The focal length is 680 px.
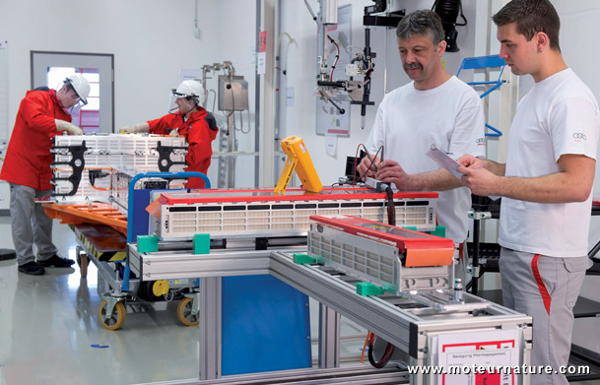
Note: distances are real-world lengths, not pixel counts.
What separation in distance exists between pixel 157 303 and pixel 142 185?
1487 mm

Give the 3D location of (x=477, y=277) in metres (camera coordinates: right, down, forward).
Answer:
(0.86, 0.41, 3.29)

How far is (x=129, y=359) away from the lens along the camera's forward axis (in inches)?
157

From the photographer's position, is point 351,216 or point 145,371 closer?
point 351,216

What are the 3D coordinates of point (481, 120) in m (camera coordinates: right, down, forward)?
(0.71, -0.28, 2.66)

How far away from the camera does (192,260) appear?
217 centimetres

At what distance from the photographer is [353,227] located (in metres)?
1.90

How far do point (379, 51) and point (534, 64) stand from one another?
348 centimetres

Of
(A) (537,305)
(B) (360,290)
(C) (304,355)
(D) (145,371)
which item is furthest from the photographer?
(D) (145,371)

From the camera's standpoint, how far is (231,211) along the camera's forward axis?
2.24m

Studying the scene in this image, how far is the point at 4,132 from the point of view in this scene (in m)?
9.10

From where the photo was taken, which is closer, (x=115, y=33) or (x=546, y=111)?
(x=546, y=111)

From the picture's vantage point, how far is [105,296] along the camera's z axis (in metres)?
4.54

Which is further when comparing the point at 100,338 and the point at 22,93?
the point at 22,93

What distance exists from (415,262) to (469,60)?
2.57 metres

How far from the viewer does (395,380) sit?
2796 millimetres

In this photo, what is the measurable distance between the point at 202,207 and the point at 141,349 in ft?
7.53

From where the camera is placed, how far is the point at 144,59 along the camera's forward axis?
9.79 m

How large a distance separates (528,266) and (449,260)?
1.71 ft

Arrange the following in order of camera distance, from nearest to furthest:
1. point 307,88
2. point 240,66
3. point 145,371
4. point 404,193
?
point 404,193 → point 145,371 → point 307,88 → point 240,66

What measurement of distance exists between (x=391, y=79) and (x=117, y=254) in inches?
97.7

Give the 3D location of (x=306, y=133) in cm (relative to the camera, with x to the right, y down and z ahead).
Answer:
(7, -62, 714)

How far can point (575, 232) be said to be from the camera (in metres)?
2.09
